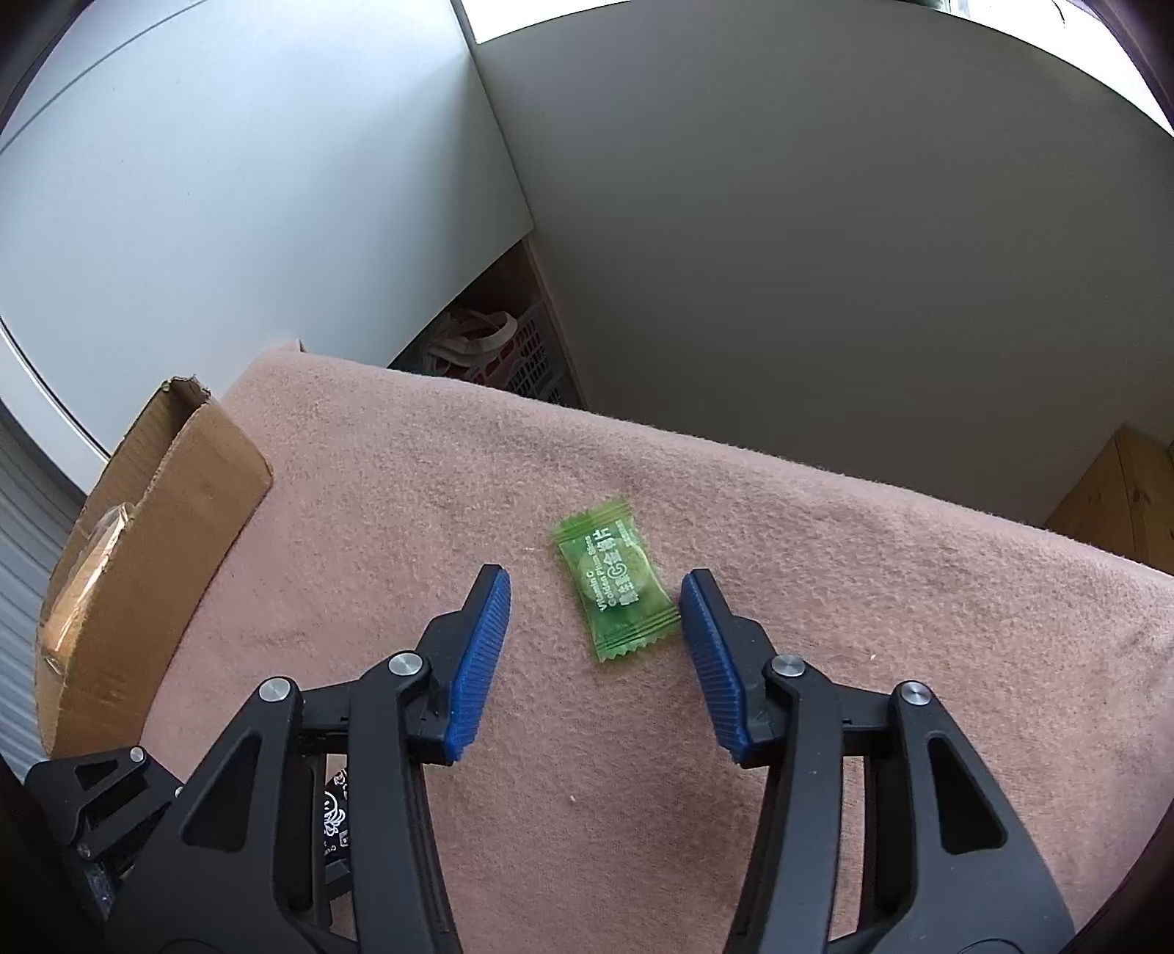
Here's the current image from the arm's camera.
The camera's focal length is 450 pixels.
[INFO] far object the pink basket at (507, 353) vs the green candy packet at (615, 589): The pink basket
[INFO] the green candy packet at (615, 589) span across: 2.4 centimeters
